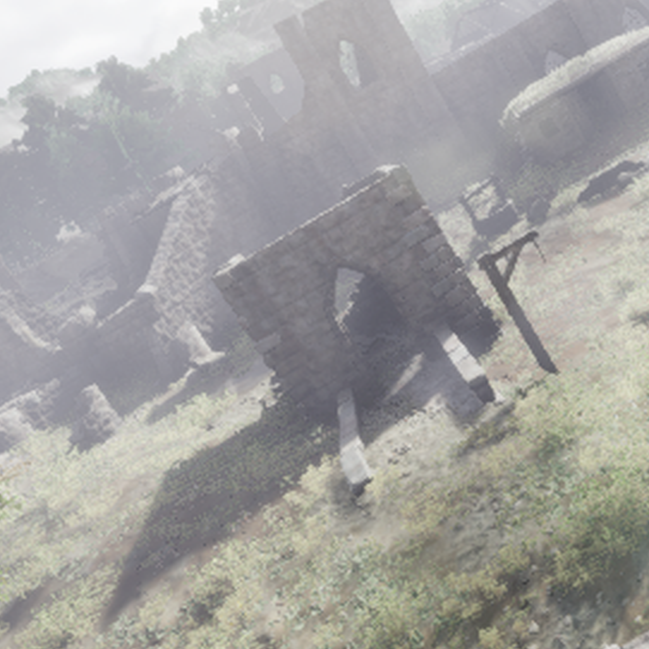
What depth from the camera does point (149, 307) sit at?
35.2 m

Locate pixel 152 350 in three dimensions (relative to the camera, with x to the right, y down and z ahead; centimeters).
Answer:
(-689, 87, 3534)

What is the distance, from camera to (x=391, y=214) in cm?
2149

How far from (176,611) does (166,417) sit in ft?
47.4

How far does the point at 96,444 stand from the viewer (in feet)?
103

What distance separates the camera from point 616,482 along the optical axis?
476 inches

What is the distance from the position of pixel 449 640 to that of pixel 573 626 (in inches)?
81.8

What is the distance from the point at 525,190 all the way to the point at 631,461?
21364 mm

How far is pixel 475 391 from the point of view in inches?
694

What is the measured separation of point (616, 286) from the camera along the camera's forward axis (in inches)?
825

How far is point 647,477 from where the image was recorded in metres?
11.5

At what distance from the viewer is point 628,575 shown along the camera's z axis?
1116 centimetres

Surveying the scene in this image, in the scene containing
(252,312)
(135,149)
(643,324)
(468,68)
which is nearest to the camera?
(643,324)

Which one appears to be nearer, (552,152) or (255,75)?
(552,152)

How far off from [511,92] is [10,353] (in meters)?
28.4

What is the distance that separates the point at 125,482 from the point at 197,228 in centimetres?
1699

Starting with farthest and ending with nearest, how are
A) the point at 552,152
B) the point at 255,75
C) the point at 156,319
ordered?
1. the point at 255,75
2. the point at 156,319
3. the point at 552,152

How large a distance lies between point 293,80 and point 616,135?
1501 inches

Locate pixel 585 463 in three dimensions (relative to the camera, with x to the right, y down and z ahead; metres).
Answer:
(4.55, 2.42, 13.09)

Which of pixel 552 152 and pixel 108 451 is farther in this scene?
pixel 552 152

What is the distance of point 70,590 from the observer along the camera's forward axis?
20.4 meters

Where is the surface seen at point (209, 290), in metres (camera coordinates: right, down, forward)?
(-4.96, -1.75, 37.52)

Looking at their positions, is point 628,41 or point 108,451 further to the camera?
point 628,41
